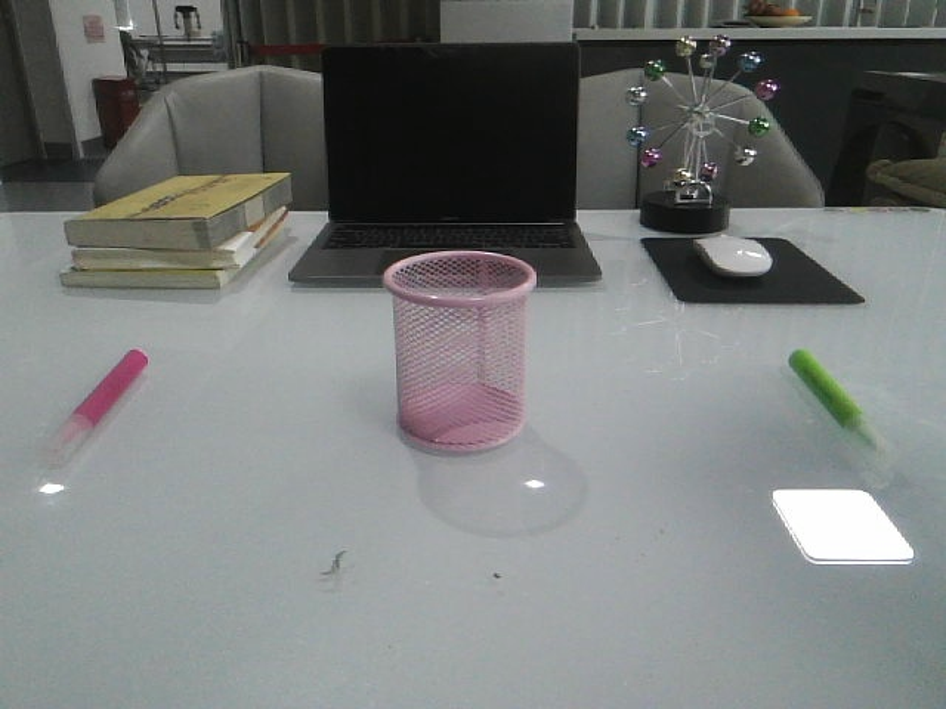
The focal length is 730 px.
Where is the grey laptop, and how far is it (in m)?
(427, 148), 0.866 m
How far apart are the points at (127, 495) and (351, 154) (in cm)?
56.9
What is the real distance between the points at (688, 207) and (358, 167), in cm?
39.8
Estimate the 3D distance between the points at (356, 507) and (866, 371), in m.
0.386
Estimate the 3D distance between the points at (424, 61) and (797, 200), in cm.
54.5
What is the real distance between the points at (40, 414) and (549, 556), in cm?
35.0
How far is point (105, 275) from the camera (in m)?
0.697
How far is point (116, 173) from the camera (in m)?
1.125
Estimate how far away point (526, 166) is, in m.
0.867
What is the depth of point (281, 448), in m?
0.442
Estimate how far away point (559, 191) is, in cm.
87.3
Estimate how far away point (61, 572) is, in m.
0.344
